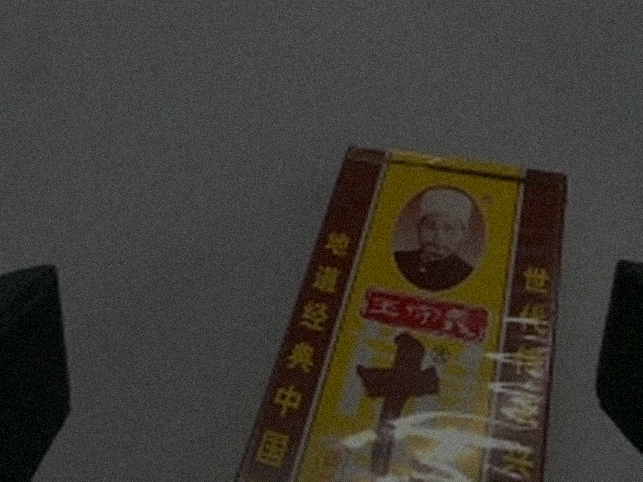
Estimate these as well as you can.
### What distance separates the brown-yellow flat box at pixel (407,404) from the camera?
5.3 inches.

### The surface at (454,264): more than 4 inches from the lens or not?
Yes.

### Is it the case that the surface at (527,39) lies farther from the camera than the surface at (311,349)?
Yes.

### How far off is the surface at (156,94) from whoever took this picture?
9.3 inches.

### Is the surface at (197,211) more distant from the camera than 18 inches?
No.

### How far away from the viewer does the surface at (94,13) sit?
10.7 inches.

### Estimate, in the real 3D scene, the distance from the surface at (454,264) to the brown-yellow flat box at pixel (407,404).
1.5 inches.

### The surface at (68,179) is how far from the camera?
8.4 inches.

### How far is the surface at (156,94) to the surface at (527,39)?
5.4 inches.

